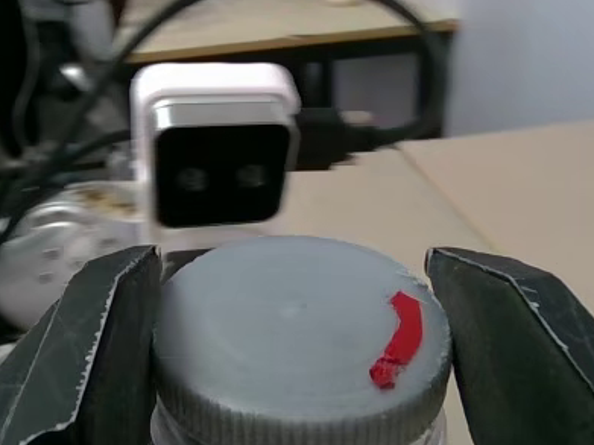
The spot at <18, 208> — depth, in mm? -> It's about 237 mm away.
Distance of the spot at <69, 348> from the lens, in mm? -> Somewhere near 64 mm.
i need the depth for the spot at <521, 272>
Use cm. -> 8.1 cm.
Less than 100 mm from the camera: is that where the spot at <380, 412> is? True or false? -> True
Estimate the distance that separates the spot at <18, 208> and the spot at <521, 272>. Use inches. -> It's about 8.3 in.
